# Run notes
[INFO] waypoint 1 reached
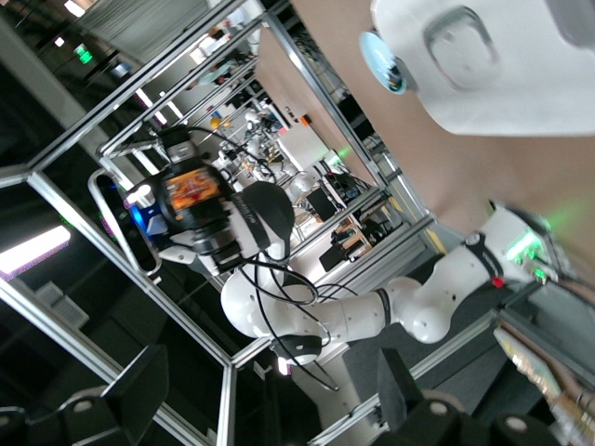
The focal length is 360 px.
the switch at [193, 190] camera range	364 millimetres.
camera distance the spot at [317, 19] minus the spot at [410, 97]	231 millimetres.
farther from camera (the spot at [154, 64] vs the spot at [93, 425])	The spot at [154, 64].
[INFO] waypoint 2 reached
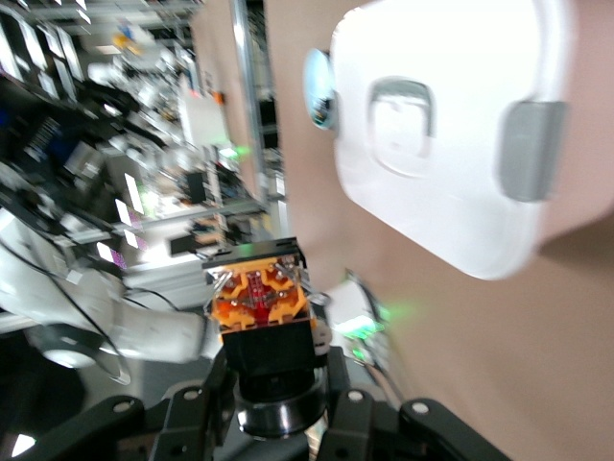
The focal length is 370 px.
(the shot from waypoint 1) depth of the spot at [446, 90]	493 millimetres.
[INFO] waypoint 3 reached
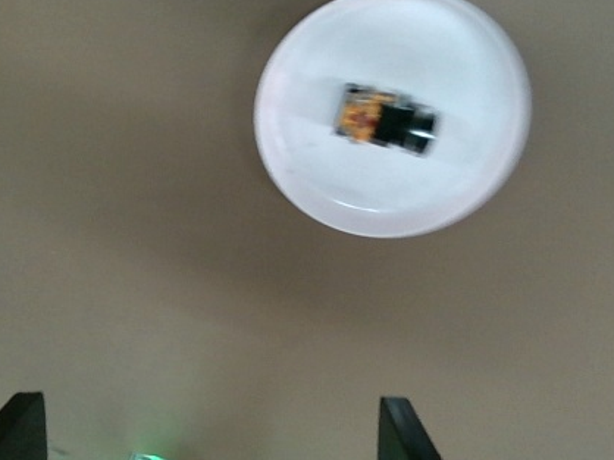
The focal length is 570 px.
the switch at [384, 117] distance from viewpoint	388 millimetres.
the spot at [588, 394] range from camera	531 millimetres.
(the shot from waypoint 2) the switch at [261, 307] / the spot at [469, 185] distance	235 millimetres.
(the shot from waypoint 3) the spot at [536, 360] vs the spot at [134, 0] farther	The spot at [536, 360].
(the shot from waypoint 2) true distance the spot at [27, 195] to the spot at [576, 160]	523 millimetres.
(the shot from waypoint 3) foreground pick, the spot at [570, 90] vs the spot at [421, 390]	The spot at [570, 90].
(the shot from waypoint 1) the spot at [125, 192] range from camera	392 millimetres.
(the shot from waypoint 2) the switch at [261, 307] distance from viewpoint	128 millimetres.
